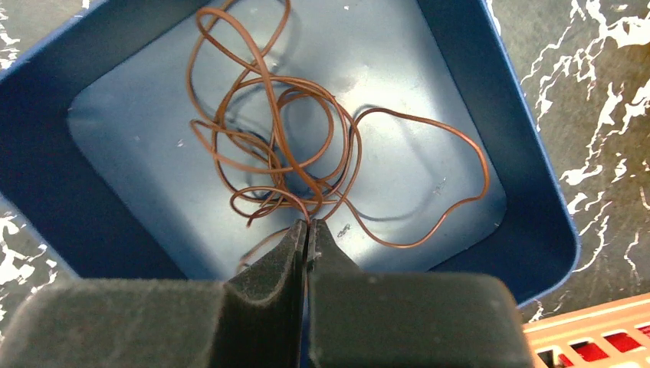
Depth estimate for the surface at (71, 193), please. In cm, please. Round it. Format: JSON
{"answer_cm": 15}
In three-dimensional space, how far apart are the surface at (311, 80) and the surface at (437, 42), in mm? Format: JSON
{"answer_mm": 65}
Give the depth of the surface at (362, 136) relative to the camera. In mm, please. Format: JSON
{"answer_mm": 177}
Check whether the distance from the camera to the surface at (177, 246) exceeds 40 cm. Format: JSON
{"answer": false}
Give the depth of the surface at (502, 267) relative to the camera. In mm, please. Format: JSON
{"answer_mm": 169}
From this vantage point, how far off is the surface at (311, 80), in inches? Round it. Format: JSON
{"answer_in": 7}
